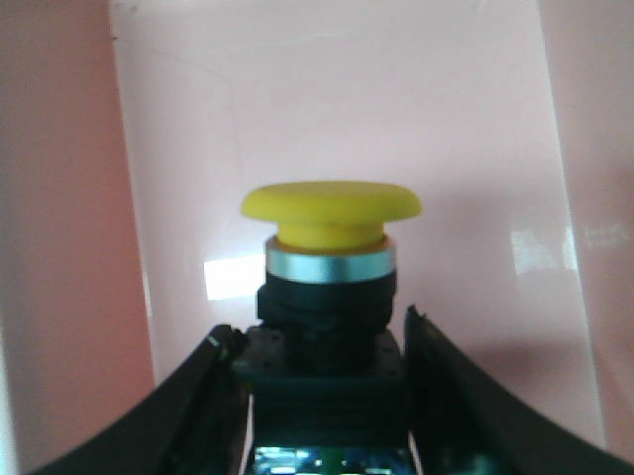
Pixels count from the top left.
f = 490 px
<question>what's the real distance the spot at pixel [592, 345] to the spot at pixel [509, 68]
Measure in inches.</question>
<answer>5.6in</answer>
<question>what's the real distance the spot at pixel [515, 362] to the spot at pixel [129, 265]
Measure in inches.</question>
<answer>7.7in</answer>
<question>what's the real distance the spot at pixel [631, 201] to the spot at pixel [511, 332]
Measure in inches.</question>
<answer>3.2in</answer>
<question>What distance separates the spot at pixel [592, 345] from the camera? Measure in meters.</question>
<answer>0.237m</answer>
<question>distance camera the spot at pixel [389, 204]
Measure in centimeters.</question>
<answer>9.6cm</answer>
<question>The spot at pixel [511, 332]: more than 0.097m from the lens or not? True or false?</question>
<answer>true</answer>
